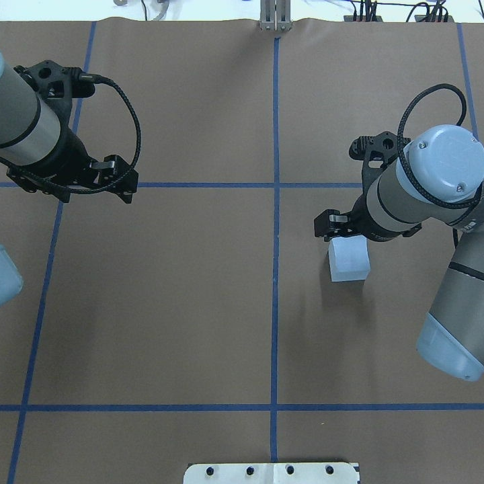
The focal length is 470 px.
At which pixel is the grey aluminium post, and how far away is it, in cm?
(275, 15), 99.1 cm
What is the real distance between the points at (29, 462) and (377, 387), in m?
0.558
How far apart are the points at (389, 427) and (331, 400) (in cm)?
10.1
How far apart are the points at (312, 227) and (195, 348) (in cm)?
29.7
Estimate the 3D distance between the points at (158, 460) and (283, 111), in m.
0.677
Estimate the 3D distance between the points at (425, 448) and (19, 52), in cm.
110.6
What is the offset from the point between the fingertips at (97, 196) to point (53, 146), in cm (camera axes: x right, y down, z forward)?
2.5, -3.6, -17.8
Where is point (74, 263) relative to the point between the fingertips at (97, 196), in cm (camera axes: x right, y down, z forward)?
-10.7, 10.3, 16.2
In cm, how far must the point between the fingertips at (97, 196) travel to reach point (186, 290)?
23.2
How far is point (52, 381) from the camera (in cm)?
76.5
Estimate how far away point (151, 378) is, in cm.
77.1
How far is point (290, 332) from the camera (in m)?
0.797
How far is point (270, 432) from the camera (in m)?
0.742
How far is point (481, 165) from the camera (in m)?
0.453
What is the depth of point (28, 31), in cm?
102.8
